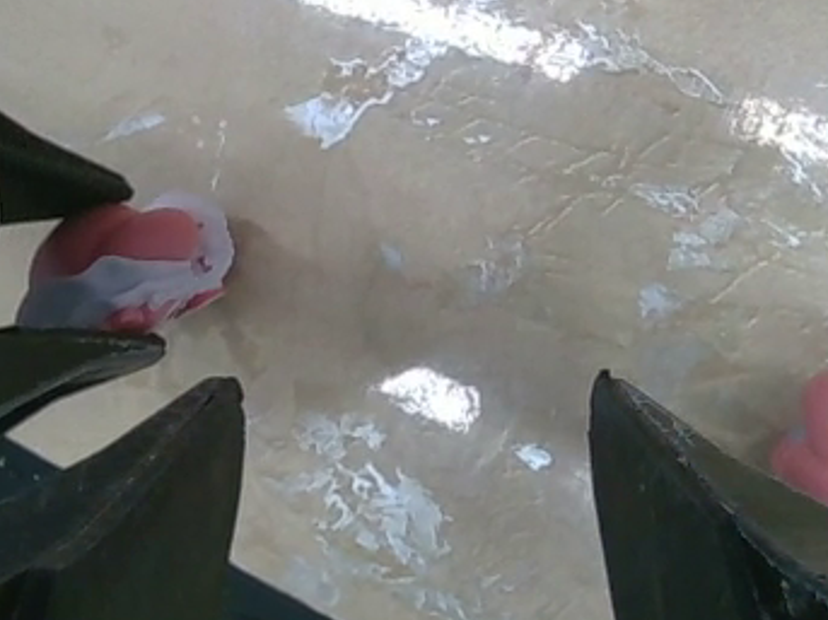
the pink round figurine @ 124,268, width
Approx. 3 centimetres.
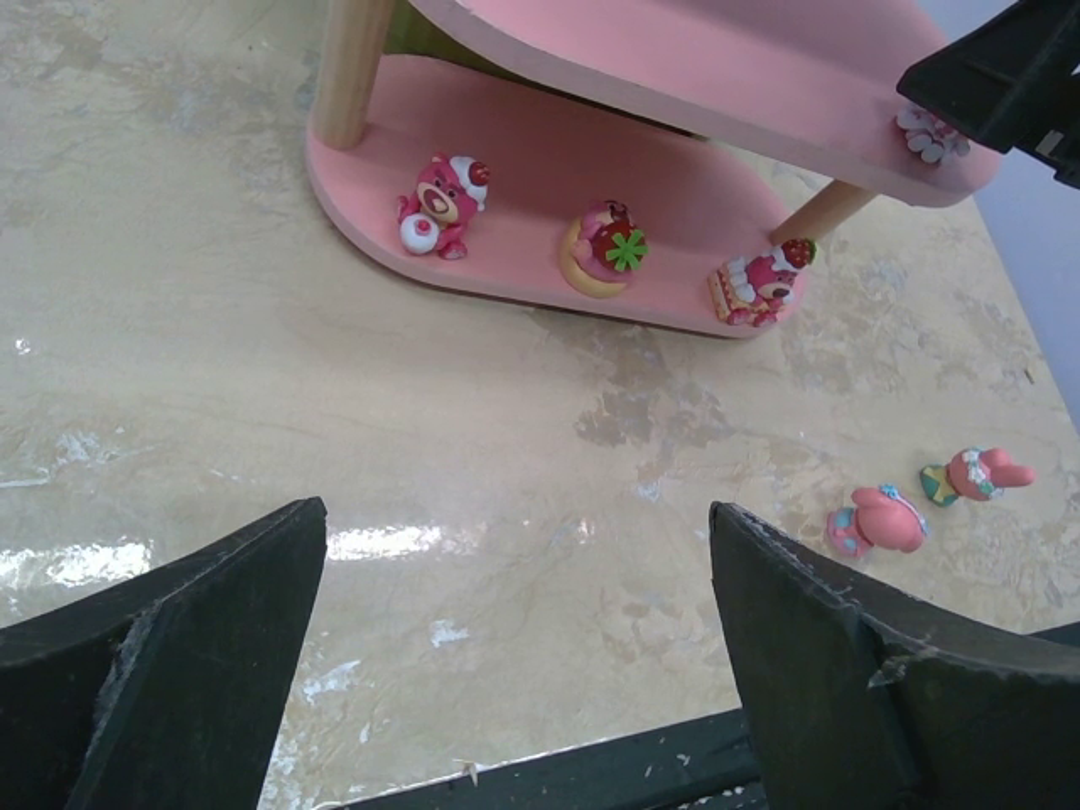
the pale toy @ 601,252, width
Approx. 6 centimetres.
